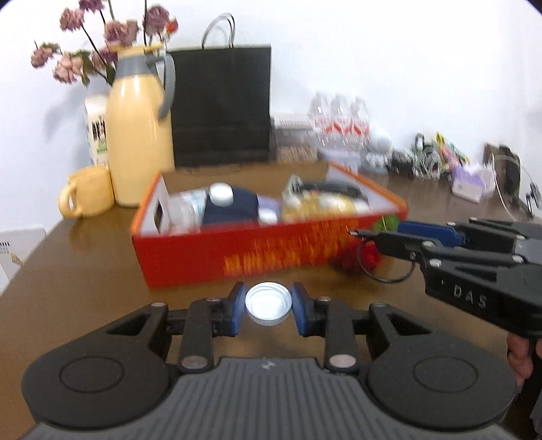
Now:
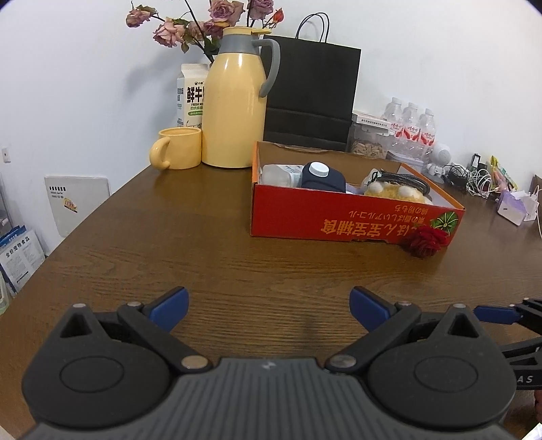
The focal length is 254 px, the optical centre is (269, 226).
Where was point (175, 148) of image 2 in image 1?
[83, 193]
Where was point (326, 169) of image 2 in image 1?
[229, 194]
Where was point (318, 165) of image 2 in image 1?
[220, 191]
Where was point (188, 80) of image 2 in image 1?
[92, 115]
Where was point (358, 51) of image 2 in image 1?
[268, 49]
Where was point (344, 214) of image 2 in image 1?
[247, 248]
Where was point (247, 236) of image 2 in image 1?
[146, 290]
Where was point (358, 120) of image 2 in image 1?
[276, 125]
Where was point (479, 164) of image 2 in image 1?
[424, 145]
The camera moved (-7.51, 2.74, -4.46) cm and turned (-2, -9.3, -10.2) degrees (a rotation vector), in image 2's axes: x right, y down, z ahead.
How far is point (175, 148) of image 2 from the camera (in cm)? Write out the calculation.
In image 1: (83, 193)
Lens distortion: too large to triangulate
Depth: about 47.5 cm
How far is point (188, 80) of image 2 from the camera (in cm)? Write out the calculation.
In image 1: (92, 115)
Lens distortion: too large to triangulate
Depth: about 49.7 cm
